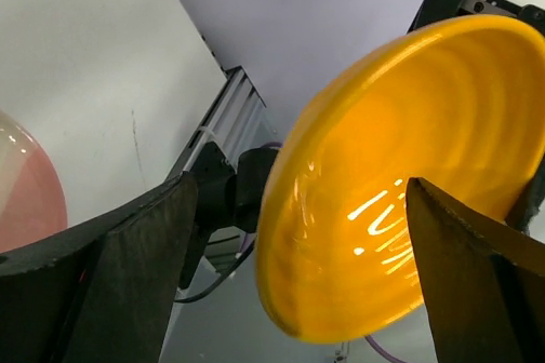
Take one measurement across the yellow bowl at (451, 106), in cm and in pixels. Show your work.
Physical size ≈ 12.0 cm
Edge pixels: (264, 305), (536, 30)
Size in the image = √((536 − 264)² + (305 − 30)²) = 387 px
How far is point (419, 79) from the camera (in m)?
0.156
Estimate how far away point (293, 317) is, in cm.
14.1
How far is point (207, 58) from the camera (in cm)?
65.7
